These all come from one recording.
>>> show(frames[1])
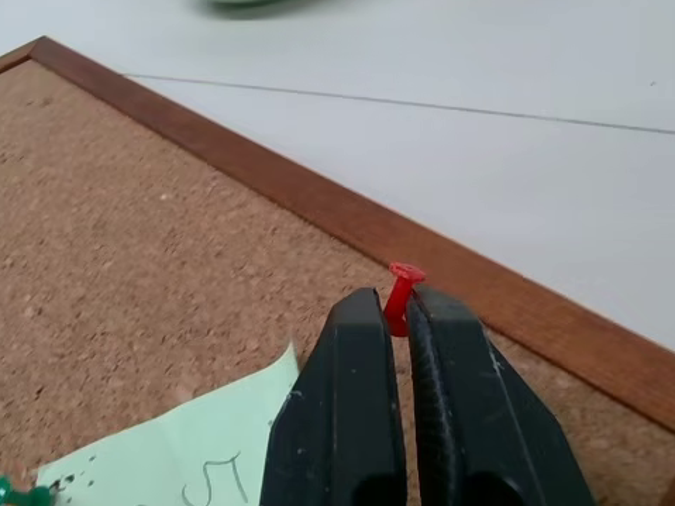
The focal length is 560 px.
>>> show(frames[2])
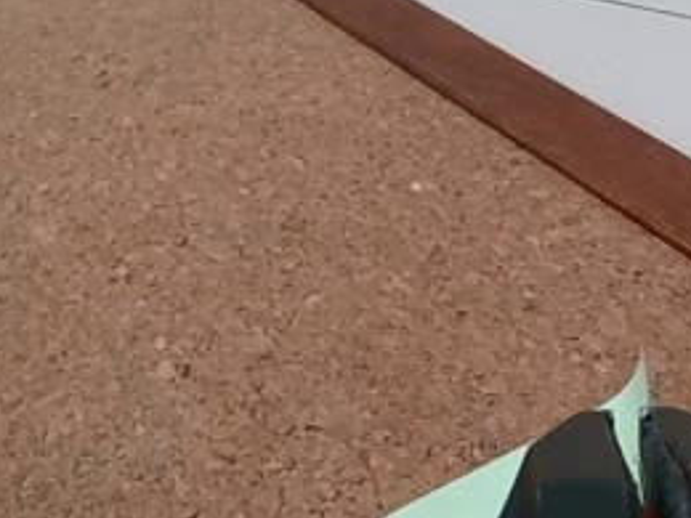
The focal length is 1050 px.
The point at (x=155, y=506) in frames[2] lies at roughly 154 mm from the camera.
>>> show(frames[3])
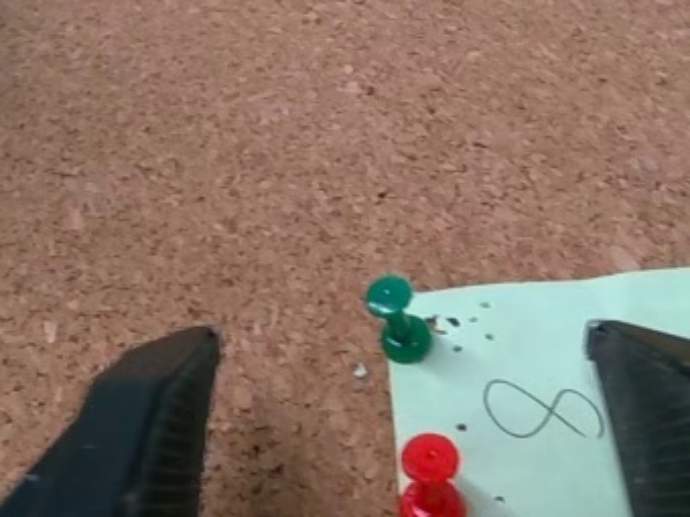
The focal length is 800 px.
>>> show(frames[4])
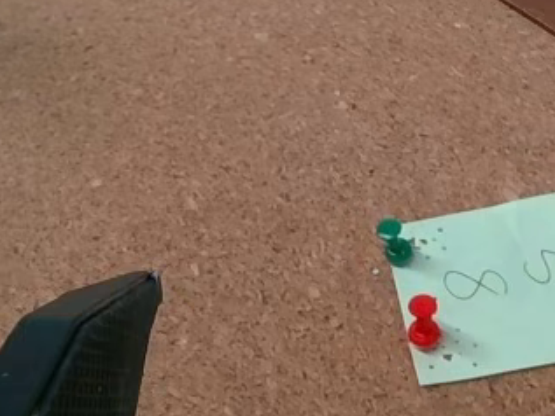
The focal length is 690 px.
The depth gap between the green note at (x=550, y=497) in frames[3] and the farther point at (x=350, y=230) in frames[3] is 36 mm.
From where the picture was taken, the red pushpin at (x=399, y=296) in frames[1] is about 103 mm away.
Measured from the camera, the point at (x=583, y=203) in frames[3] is 135 mm away.
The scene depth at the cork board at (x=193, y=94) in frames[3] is 166 mm.
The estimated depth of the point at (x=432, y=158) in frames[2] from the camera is 204 mm.
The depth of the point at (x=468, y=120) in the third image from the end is 211 mm.
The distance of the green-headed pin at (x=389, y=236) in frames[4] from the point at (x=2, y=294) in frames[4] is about 112 mm.
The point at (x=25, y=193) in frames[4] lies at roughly 227 mm from the camera.
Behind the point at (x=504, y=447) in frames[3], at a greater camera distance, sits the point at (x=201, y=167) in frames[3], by 45 mm.
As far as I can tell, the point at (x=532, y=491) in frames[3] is 101 mm from the camera.
